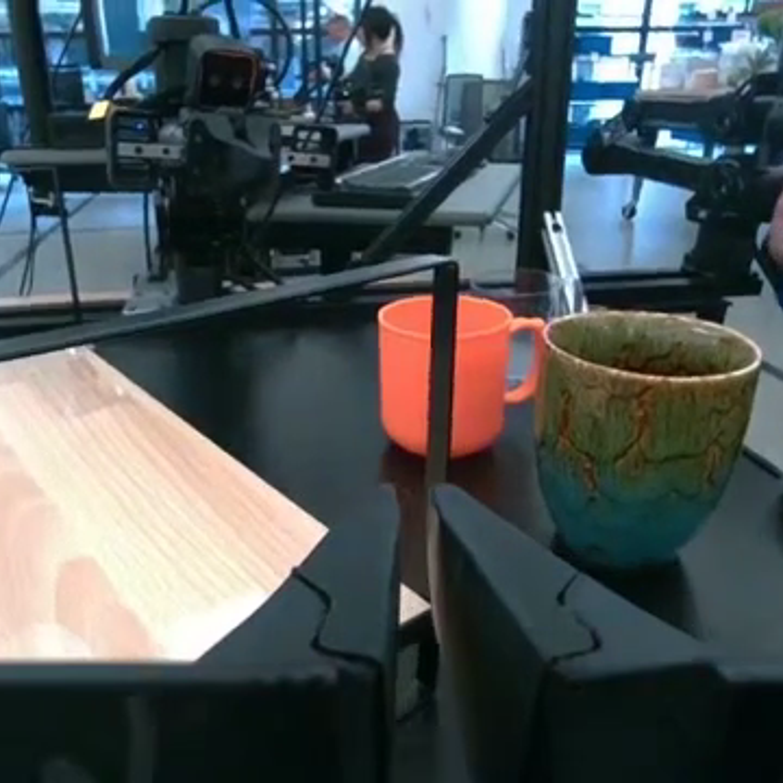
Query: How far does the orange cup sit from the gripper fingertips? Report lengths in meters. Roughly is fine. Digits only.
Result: 0.38
